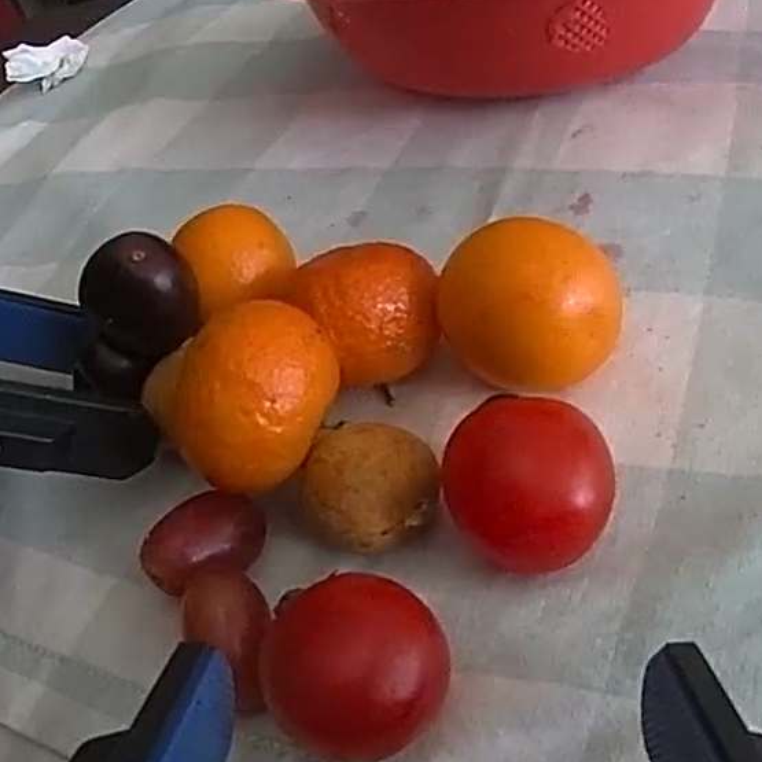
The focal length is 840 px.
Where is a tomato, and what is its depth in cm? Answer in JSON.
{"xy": [532, 485], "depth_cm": 14.3}
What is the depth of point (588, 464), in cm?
14.4
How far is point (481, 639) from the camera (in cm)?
14.9
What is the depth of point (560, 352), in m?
0.171
